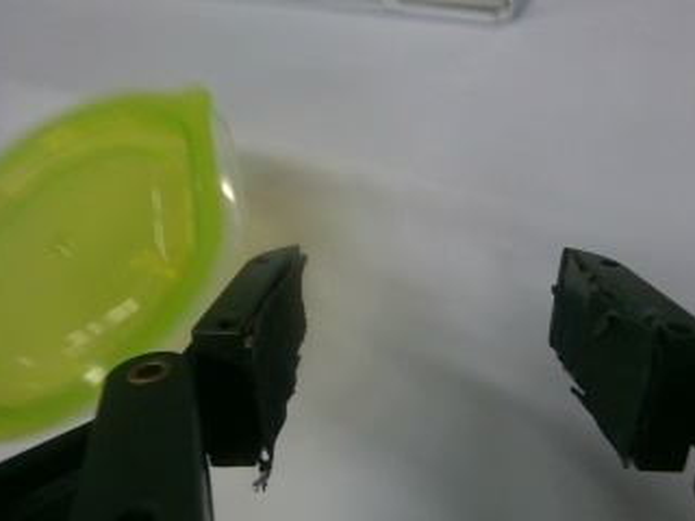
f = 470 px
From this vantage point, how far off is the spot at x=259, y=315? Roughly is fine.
approximately 8cm

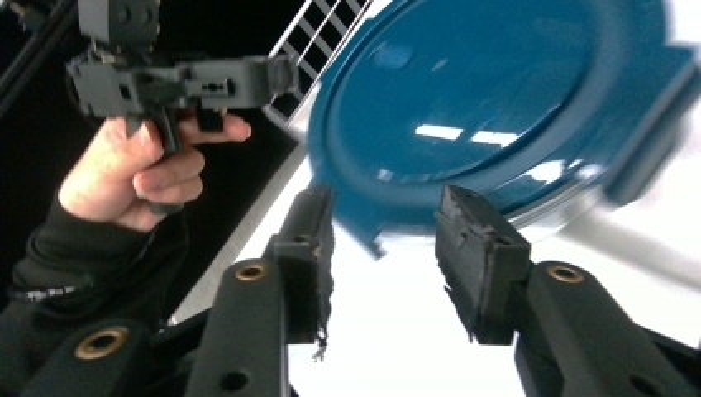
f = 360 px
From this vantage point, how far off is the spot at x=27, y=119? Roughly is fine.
approximately 86cm

